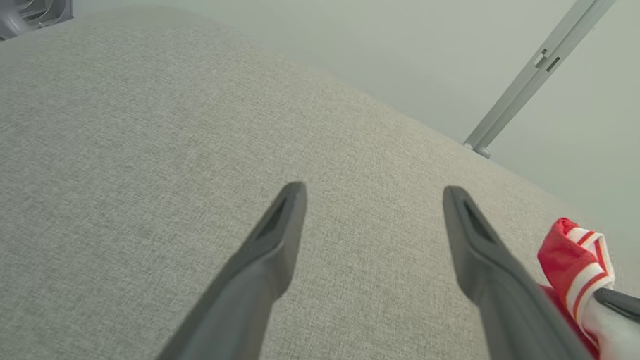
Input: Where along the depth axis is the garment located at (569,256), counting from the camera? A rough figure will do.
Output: I'd say 9 in.
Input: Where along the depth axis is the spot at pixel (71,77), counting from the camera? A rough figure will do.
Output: I'd say 11 in.
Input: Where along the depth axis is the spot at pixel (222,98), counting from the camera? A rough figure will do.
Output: I'd say 13 in.
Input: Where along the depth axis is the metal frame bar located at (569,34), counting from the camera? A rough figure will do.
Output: I'd say 24 in.
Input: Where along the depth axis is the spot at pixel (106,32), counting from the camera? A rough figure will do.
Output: I'd say 14 in.
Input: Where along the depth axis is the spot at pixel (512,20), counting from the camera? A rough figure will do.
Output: I'd say 24 in.
